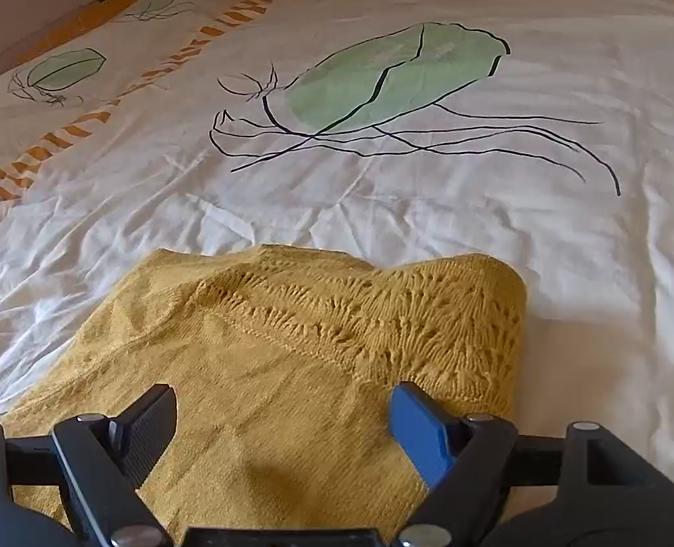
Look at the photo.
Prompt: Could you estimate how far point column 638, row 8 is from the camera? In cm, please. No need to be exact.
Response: 44

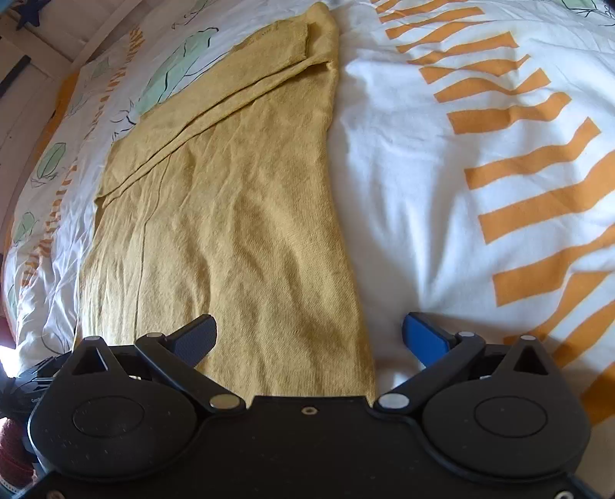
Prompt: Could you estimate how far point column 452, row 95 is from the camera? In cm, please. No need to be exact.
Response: 15

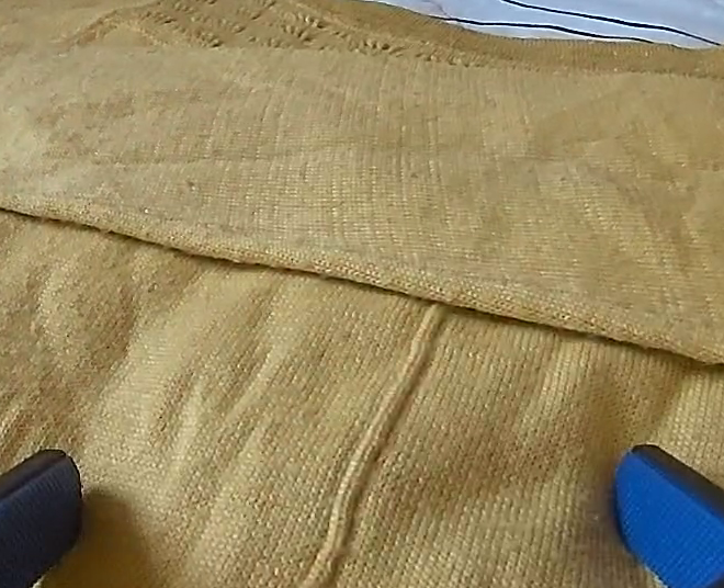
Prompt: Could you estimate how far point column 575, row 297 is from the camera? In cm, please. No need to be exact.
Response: 16

